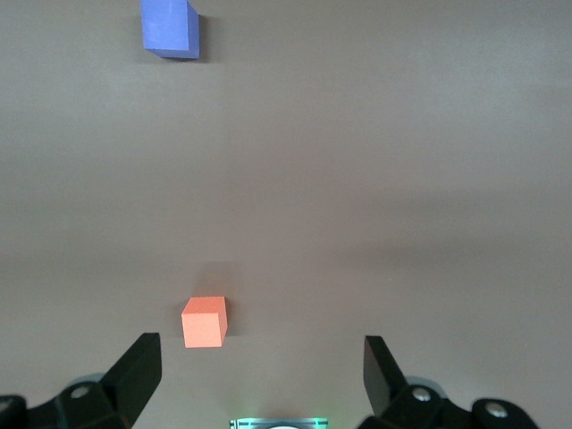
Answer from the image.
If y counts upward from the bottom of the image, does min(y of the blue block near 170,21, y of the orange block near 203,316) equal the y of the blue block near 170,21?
no
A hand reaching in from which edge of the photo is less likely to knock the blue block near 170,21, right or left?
right
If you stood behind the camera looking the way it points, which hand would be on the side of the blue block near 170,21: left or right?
left
